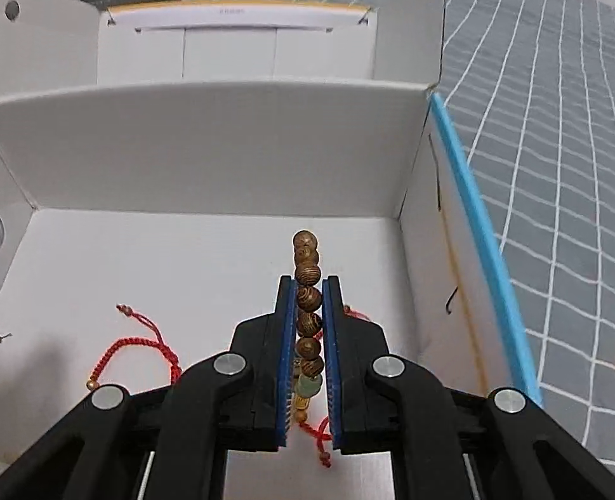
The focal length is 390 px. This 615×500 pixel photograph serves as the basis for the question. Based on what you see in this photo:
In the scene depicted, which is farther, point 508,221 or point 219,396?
point 508,221

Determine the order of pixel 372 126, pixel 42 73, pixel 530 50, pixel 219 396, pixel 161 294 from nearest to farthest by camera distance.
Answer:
pixel 219 396 → pixel 372 126 → pixel 161 294 → pixel 42 73 → pixel 530 50

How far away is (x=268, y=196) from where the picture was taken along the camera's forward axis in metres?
0.280

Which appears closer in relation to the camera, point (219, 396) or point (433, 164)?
point (219, 396)

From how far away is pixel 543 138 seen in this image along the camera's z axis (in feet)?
1.249

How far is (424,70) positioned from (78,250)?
29.2 cm

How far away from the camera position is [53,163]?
0.251 metres

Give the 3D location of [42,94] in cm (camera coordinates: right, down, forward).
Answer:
(-17.7, -9.6, 20.1)

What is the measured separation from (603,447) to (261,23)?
51.1 centimetres

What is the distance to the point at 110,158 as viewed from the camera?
0.250 meters

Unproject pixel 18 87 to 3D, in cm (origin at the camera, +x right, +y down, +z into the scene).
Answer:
(-25.1, -12.8, 24.7)

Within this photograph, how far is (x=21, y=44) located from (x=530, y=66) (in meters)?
0.676

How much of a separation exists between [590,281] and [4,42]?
52.7cm

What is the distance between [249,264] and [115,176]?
12.0cm

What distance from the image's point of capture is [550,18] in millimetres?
602

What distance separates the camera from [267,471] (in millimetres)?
195

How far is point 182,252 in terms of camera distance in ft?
0.913

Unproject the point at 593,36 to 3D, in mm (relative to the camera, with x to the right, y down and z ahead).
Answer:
(619, -429, 575)

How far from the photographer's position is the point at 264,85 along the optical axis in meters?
0.206

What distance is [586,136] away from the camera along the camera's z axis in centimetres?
39.1

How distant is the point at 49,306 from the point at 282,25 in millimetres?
370

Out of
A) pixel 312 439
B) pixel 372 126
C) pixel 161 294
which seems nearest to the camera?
pixel 312 439

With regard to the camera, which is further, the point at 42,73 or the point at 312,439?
the point at 42,73
